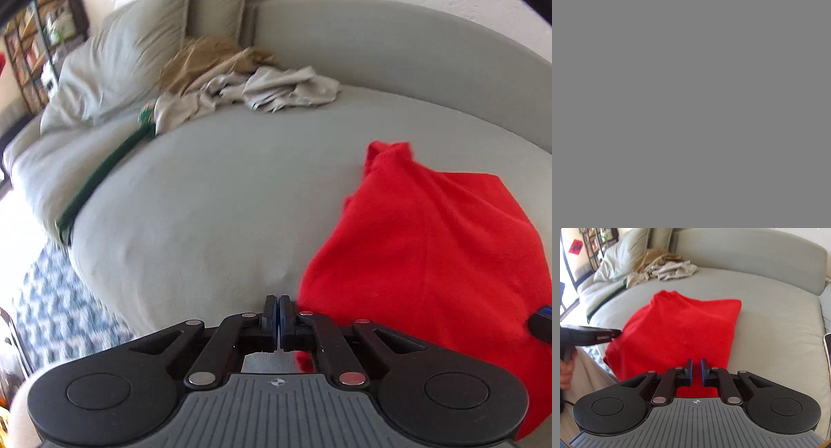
Question: What's the range from the camera to the grey sofa seat near 214,206? Measure in mm. Number only.
Answer: 229

Question: From the camera, how far is the surface at 359,375? Measure in mm. Number only.
Answer: 60

Question: How far is the surface at 352,132 away from the grey sofa seat near 214,206? Measure in mm. Number only.
Answer: 238

